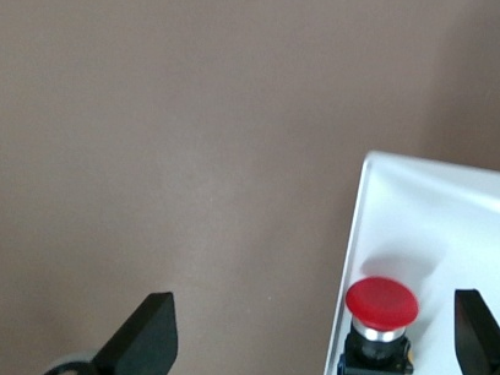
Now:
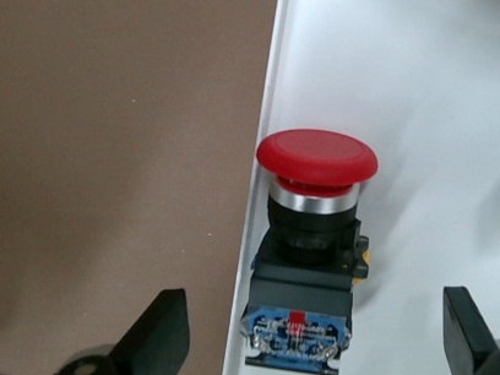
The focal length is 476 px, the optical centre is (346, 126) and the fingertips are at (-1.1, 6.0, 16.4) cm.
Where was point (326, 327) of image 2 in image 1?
out of view
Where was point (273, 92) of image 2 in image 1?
[351, 256]
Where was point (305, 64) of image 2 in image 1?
[372, 236]
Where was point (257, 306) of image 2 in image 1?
out of view
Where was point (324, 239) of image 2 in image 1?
[387, 353]
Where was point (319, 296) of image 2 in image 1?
out of view
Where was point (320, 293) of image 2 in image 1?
out of view
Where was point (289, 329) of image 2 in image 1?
out of view
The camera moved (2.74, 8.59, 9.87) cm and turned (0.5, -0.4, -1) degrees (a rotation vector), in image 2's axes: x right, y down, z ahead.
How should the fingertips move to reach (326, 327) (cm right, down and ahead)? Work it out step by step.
Match in image 1: out of view, so can't triangulate
Estimated depth ≈ 15.2 cm
Right of the camera = (x - centre x) × depth / focal length = (326 - 346) × 15.2 / 476 = -0.6 cm
Down from the camera = (y - centre y) × depth / focal length = (327 - 126) × 15.2 / 476 = 6.4 cm
Offset = (right, down, depth) - fingertips = (-0.6, 6.4, 15.2) - (-1.1, 6.0, 16.4) = (0.5, 0.4, -1.2) cm
Between the fingers? yes
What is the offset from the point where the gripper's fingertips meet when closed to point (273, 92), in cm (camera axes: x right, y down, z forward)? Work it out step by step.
Match in image 1: (351, 256)
Lens distortion: small
Corrected for the turn = (351, 256) rotated by (-0.5, 0.4, 1) degrees = (352, 261)
Disparity in y = 261 - 92 = 169 px
Pixels from centre = 261 - 126 = 135 px
Depth = (focal length × move down - pixels from centre × move ahead) / disparity = (476 × 8.59 - 135 × 9.87) / 169 = (4088.84 - 1332.45) / 169 = 2756.39 / 169 = 16.3 cm
Right of the camera = (x - centre x) × depth / focal length = (273 - 346) × 16.3 / 476 = -2.5 cm
Down from the camera = (y - centre y) × depth / focal length = (92 - 126) × 16.3 / 476 = -1.2 cm
Offset = (right, down, depth) - fingertips = (-2.5, -1.2, 16.3) - (-1.1, 6.0, 16.4) = (-1.4, -7.2, -0.1) cm
Between the fingers? no
